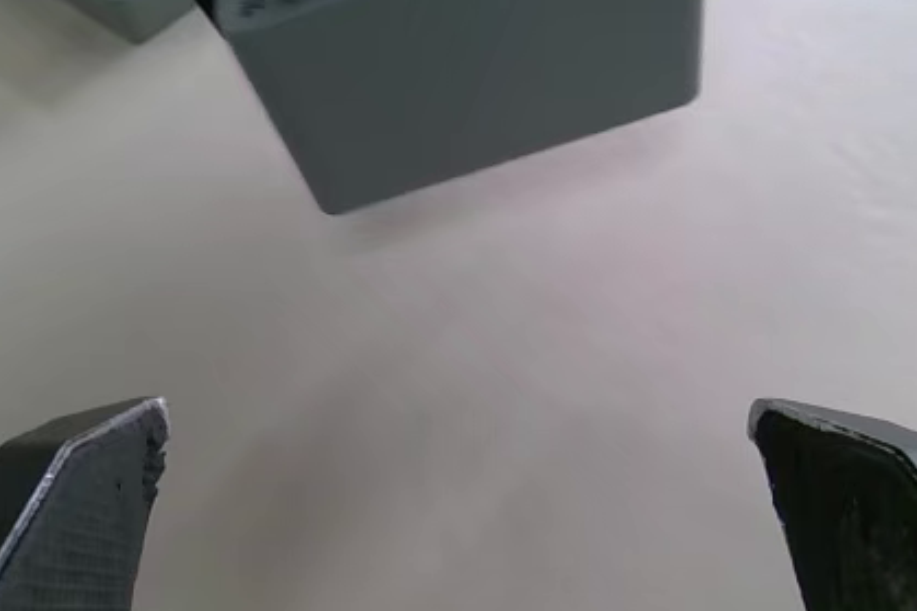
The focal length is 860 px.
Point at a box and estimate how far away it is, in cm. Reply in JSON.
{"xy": [471, 16], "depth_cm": 10.1}
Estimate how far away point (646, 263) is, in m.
0.164
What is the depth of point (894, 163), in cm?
16.5
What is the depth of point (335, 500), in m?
0.146
